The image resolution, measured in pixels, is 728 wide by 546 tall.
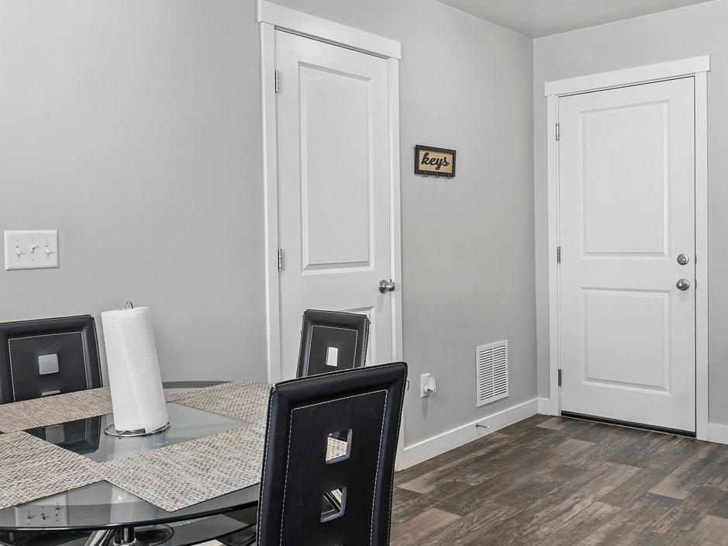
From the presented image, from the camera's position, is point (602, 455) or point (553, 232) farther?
point (553, 232)

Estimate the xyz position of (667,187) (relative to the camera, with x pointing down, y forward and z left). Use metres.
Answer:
(-0.50, 4.23, -1.75)

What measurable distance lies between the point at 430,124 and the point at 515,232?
3.48 feet

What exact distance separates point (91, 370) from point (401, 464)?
201cm

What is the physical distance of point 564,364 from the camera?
4711 mm

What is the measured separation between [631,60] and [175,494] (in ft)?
12.9

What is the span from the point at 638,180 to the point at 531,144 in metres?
0.73

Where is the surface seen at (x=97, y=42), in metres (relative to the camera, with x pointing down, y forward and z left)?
(-0.80, 2.42, 0.93)

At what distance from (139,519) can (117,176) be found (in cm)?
160

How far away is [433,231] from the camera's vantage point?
12.9 feet

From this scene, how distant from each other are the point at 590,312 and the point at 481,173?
1.15 metres

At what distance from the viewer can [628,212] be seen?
14.4 feet

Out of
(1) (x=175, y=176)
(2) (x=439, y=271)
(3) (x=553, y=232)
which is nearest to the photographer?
(1) (x=175, y=176)

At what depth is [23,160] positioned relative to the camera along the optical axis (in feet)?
7.36

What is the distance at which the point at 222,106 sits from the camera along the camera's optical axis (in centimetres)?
283

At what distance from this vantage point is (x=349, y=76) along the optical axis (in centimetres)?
340

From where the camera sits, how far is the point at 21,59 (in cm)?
223

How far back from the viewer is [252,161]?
2953 millimetres

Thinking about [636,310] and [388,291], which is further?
[636,310]

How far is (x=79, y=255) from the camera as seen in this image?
239 centimetres

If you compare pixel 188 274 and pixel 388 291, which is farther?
pixel 388 291

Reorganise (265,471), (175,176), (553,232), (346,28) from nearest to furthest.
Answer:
(265,471), (175,176), (346,28), (553,232)

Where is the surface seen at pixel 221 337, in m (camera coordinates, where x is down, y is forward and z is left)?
(0.26, 2.86, 0.58)
